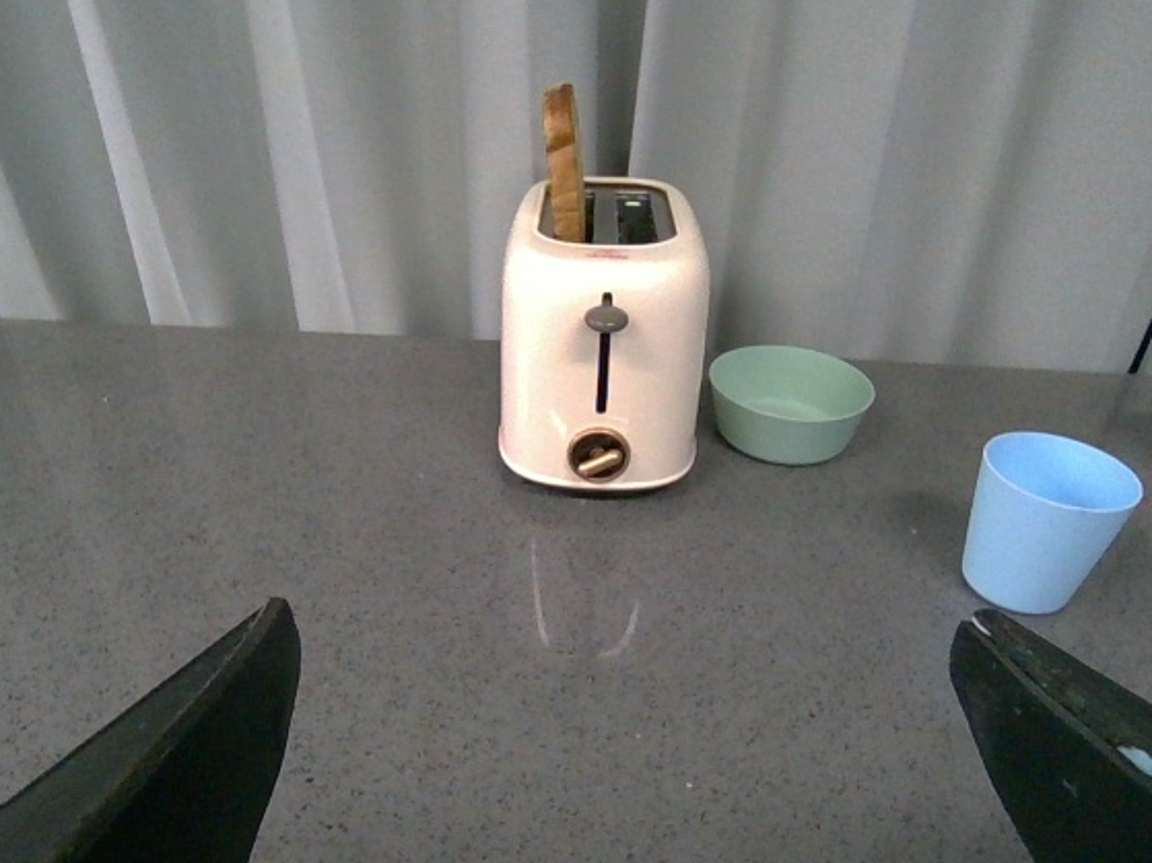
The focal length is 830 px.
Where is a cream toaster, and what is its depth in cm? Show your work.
Pixel: (602, 316)
Endpoints: (501, 330), (703, 338)
Size in the image = √((703 − 501)² + (338 − 330)²) = 202 px
True size ≈ 12.2 cm
Distance from the camera = focal length × true size ÷ size in the image = 830 × 12.2 ÷ 202 = 50.1 cm
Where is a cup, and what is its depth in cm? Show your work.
Pixel: (1010, 553)
Endpoints: (1034, 612), (1069, 440)
Size in the image = √((1069 − 1034)² + (612 − 440)²) = 176 px
True size ≈ 10.3 cm
Distance from the camera = focal length × true size ÷ size in the image = 830 × 10.3 ÷ 176 = 48.6 cm
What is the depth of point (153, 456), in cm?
59.9
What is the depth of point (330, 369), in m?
0.730
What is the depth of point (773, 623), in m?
0.457
